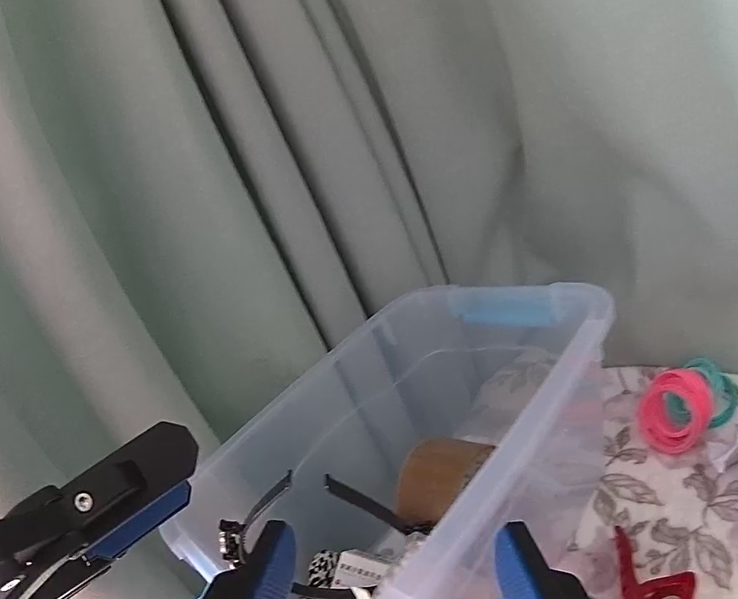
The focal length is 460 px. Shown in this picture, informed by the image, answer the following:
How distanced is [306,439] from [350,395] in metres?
0.056

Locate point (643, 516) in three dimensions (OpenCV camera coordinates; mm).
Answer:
(214, 156, 277)

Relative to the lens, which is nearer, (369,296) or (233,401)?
(233,401)

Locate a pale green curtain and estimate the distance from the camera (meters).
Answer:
[309, 109], 0.396 meters

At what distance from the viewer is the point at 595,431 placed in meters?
0.303

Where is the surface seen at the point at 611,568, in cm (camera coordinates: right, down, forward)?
(17.5, 18.3, 25.0)

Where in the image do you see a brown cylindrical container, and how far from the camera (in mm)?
(439,473), 310 mm

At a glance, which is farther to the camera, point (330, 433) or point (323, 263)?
point (323, 263)

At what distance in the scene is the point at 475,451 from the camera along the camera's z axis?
319 mm

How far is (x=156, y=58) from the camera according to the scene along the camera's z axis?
31.0 cm

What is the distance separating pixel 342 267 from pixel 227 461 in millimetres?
224

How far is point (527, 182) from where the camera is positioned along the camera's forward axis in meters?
0.419

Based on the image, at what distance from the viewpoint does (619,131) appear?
31.3 centimetres

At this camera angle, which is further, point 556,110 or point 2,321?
point 556,110

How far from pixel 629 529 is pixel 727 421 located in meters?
0.154

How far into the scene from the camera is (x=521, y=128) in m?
0.383

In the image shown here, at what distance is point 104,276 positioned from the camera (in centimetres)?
27.1

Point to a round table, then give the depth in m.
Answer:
[711, 535], 0.230 m

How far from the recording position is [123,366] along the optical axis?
275mm

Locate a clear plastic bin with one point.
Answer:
[539, 406]

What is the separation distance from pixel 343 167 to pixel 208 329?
19.0 centimetres
